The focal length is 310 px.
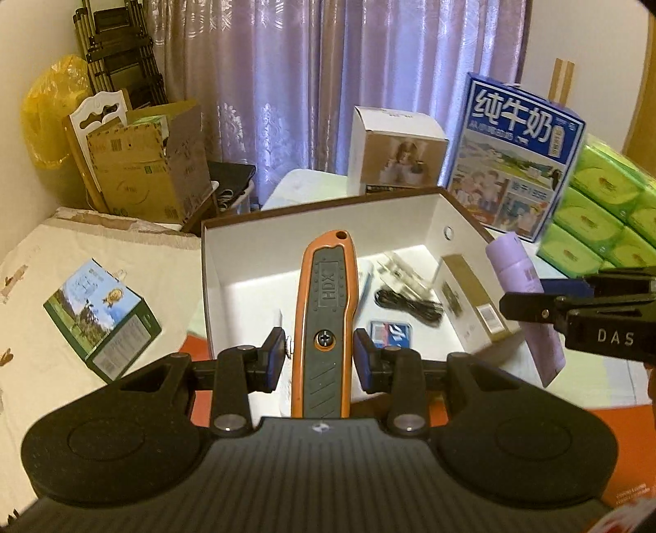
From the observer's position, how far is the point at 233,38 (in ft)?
3.79

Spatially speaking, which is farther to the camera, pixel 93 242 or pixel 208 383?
pixel 93 242

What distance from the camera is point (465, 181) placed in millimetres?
510

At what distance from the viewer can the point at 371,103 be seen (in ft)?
4.16

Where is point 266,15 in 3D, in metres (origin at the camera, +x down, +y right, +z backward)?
(-1.116, -0.247, -1.052)

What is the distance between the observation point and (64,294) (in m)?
0.57

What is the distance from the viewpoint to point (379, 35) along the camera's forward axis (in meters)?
1.04

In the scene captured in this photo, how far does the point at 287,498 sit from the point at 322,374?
95 mm

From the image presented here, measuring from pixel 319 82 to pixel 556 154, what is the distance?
111.5 cm

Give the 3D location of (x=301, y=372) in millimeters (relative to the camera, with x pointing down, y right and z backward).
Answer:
(52, -8, -134)

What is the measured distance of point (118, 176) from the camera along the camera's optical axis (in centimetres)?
92.9

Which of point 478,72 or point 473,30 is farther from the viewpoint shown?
point 478,72

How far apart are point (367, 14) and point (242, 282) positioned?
1.22 m

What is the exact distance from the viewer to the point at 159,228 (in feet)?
3.14

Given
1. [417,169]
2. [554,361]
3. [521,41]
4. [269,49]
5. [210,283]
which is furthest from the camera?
[269,49]

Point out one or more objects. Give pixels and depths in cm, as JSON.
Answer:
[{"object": "tube", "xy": [517, 270], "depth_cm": 17.7}, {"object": "gold carton", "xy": [472, 299], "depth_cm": 34.3}, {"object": "open brown box", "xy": [209, 287], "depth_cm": 29.8}, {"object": "green carton", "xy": [103, 314], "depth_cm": 54.3}, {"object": "blue pack", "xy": [390, 332], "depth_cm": 34.4}, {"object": "milk box", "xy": [513, 160], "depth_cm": 44.1}]

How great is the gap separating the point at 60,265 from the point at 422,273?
1.16m

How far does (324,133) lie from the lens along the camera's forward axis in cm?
137.9
